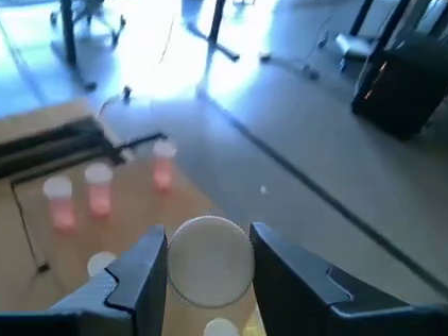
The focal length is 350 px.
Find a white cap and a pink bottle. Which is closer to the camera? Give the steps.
White cap: pixel (220, 334), depth ≈ 29.4 cm
Pink bottle: pixel (57, 187), depth ≈ 42.5 cm
Depths: 29.4 < 42.5
Closer: white cap
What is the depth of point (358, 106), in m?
2.307
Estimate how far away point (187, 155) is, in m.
1.787
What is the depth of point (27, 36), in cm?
240.2
